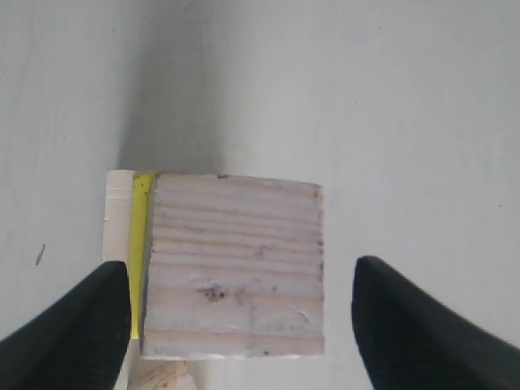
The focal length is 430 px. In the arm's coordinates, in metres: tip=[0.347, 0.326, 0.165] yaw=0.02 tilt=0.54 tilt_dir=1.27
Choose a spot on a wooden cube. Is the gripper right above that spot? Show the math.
Wooden cube: pixel (234, 259)
Where the gripper would land: (242, 292)
Gap right in the image ≈ -0.003 m
Gap up in the image ≈ 0.009 m
Image right, in the arm's axes = (cos(yaw), sin(yaw)) = (cos(0.02), sin(0.02)) = (1.000, 0.020)
Image up, in the arm's axes = (-sin(yaw), cos(yaw)) = (-0.020, 1.000)
Move = gap right × image right + gap up × image up = -0.003 × (1.000, 0.020) + 0.009 × (-0.020, 1.000) = (-0.003, 0.009) m
Goal = tip + move = (0.347, 0.326) + (-0.003, 0.009) = (0.344, 0.335) m
Length of the move = √((-0.003)² + 0.009²) = 0.009 m
Lined up (within 0.02 m)? 0.009 < 0.02, so yes
